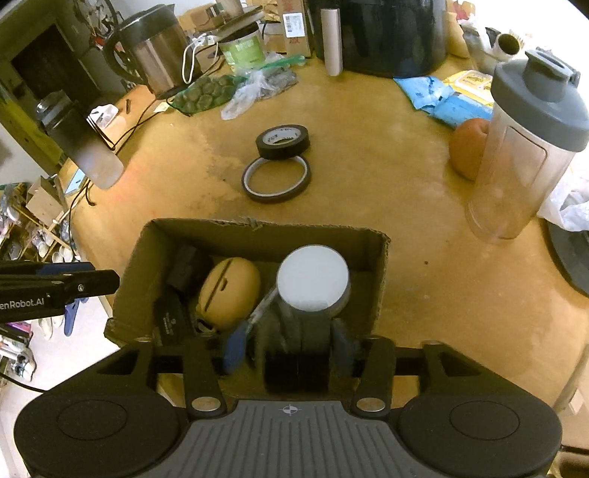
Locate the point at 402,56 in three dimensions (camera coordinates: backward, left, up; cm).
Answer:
(-39.4, -19.2, 32.7)

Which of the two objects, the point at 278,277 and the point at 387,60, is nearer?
the point at 278,277

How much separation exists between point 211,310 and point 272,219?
0.133m

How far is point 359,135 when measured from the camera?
0.371 meters

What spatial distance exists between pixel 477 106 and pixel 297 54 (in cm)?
41.1

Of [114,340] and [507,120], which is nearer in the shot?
[507,120]

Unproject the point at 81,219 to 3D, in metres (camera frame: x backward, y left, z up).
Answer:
(-0.444, 0.425, 0.046)

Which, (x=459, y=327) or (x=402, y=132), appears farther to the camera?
(x=402, y=132)

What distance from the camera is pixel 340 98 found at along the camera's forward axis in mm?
433

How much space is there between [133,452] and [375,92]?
518 millimetres

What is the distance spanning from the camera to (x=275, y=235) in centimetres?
23.6

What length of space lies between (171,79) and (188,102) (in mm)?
203

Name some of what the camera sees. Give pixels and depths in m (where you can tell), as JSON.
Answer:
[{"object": "yellow bank", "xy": [229, 293], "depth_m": 0.236}, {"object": "black disc", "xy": [296, 366]}, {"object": "white-topped can", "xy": [312, 284], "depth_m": 0.199}]

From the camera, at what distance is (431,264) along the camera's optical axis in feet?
0.833

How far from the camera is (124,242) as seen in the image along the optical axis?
0.370 meters

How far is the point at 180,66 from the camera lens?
59.5 cm

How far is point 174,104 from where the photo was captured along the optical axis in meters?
0.529

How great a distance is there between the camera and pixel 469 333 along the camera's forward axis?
0.210 m
